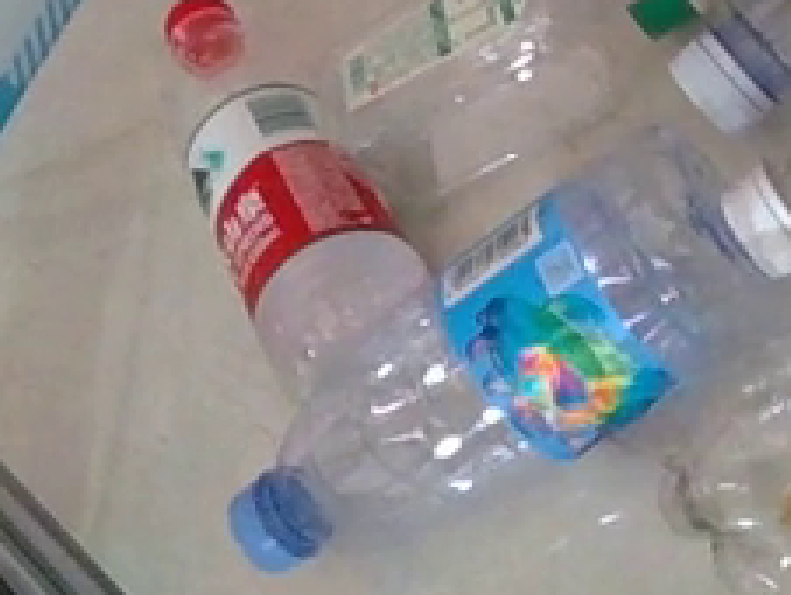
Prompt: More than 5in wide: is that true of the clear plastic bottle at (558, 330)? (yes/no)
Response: no

